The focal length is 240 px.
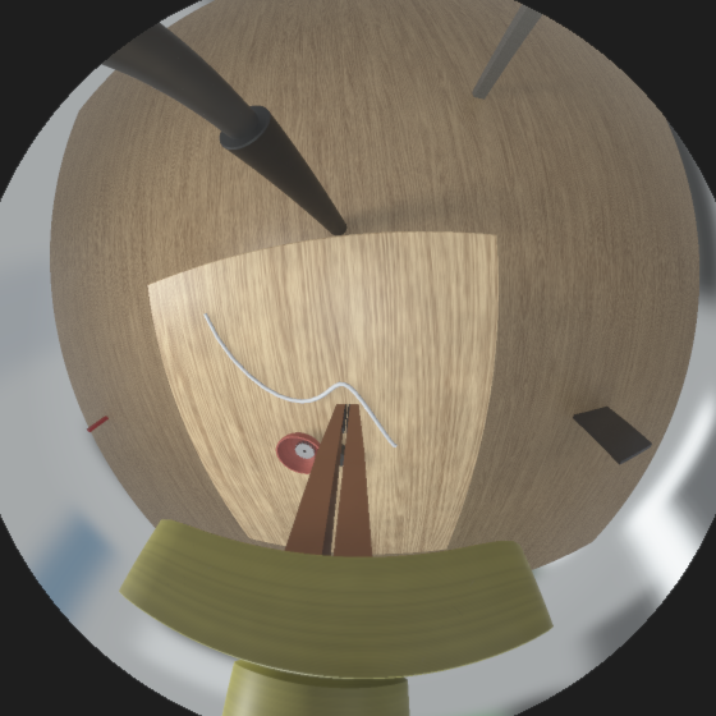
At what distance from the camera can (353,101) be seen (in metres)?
0.811

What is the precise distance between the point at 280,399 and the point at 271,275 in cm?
19.2

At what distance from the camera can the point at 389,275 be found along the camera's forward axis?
0.300 metres

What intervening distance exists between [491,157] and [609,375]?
70.40 inches

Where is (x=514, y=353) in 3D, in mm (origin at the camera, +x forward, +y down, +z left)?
(1214, -26, -913)

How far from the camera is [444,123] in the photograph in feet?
2.693

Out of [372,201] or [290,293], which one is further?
[372,201]

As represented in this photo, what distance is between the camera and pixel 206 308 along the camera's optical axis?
33.4 centimetres

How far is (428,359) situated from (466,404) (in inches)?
3.97

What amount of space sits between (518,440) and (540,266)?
3.847 ft

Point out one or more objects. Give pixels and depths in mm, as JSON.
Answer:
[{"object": "bowl", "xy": [290, 453], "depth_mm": 396}]

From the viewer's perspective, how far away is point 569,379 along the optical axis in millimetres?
1226

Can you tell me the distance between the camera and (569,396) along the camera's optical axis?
1268mm

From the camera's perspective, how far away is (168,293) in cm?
32.9

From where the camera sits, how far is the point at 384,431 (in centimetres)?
37.0

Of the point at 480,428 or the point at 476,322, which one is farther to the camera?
the point at 480,428

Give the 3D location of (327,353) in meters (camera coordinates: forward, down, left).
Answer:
(0.342, -0.006, 0.042)
